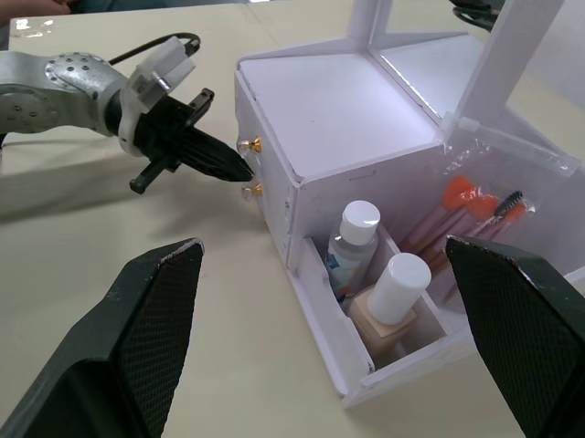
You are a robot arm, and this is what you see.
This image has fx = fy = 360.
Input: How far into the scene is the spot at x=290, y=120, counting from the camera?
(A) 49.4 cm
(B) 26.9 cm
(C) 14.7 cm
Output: B
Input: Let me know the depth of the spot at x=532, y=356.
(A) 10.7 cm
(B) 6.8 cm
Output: B
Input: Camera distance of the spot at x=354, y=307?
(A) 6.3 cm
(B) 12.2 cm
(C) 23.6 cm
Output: C
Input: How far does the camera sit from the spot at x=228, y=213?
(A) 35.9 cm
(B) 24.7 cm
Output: A
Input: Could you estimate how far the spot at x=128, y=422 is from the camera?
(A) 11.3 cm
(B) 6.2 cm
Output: B
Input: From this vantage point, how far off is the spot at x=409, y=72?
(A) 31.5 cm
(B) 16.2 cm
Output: A
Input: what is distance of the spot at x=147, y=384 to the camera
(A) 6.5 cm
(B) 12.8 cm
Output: A
